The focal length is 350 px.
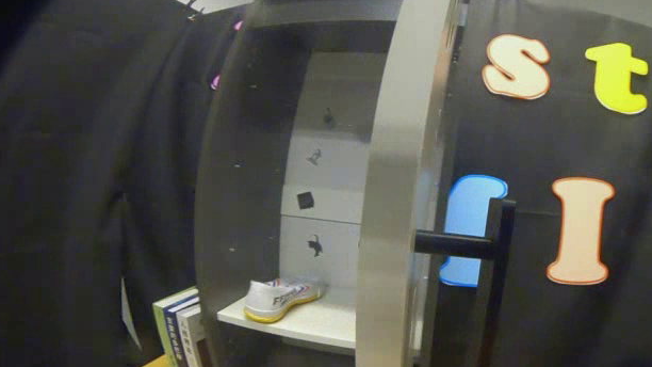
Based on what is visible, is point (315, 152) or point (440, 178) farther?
point (315, 152)

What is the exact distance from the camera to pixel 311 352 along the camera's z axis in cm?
73.4

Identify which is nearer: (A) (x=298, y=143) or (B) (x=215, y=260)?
(B) (x=215, y=260)

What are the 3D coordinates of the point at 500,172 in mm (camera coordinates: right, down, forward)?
(445, -43, 826)

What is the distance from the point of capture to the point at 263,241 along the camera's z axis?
731 mm

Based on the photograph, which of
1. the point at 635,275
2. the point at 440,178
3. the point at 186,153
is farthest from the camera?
the point at 186,153

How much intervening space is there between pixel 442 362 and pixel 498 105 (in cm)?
83.6

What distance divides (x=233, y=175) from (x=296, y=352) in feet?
1.55

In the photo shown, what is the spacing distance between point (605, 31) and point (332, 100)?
0.88 metres

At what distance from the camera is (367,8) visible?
51.0cm

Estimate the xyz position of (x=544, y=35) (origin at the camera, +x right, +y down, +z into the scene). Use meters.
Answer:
(0.591, -0.562, 0.839)

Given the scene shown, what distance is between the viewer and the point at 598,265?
673 mm

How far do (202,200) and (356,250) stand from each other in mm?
364

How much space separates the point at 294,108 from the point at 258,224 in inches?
12.14

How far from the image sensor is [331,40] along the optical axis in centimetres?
66.4

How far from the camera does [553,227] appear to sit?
748 mm

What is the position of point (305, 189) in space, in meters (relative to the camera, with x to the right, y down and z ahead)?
(-0.048, 0.014, 0.793)

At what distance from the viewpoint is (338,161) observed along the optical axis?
2.556 ft

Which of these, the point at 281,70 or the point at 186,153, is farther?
the point at 186,153

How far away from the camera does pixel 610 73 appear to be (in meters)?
0.73

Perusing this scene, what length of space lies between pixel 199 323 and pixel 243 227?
0.27 m

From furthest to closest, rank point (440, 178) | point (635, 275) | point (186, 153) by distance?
point (186, 153) → point (635, 275) → point (440, 178)

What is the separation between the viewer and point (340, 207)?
0.76m
